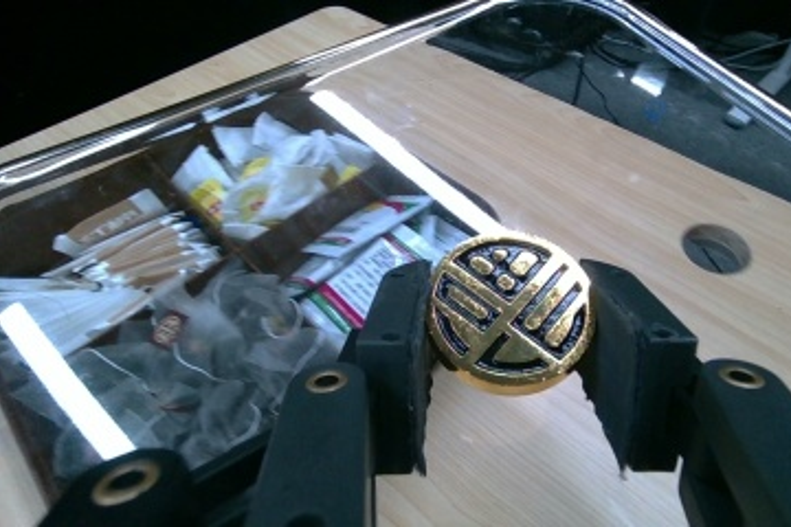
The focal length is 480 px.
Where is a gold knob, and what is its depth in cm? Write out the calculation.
Position in the image: (510, 312)
Endpoints: (510, 233), (510, 394)
Size in the image = 394 - 233 = 161 px
Actual size ~ 3.1 cm
Distance = focal length * actual size / size in the image = 480 * 3.1 / 161 = 9.2 cm
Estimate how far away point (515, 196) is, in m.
0.395
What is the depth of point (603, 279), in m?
0.091
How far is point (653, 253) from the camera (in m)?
0.357
